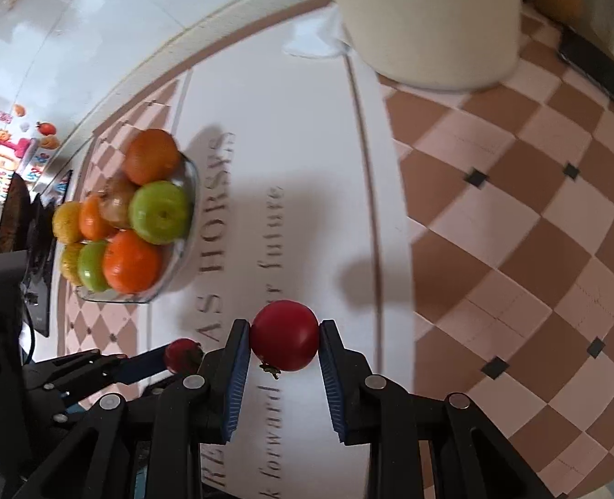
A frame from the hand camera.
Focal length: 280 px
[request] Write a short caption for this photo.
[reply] Robot gripper above a patterned table
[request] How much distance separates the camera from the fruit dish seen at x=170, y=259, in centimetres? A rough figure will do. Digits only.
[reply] 24
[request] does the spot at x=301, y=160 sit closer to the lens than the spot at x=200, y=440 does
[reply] No.
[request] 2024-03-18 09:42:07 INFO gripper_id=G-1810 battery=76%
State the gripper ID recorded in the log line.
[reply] The gripper ID in the log line is G-1810.
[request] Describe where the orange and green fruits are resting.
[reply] The orange and green fruits are in a bowl that sits on the patterned surface.
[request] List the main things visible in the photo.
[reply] A black gripper, round red objects, a bowl of fruit, a pale round container and a diamond-patterned surface with printed lettering are visible.
